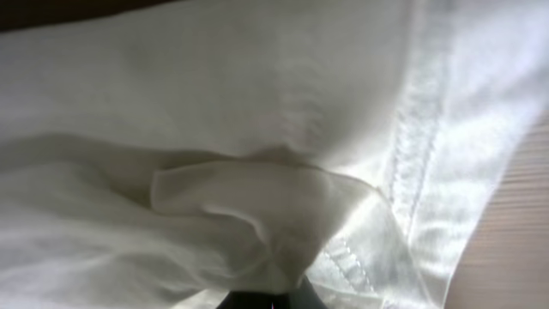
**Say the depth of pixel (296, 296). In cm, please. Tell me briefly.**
5.8 centimetres, roughly.

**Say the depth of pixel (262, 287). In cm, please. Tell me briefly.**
6.3 centimetres, roughly.

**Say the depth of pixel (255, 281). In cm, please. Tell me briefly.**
6.5 centimetres, roughly.

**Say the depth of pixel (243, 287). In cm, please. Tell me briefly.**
6.3 centimetres, roughly.

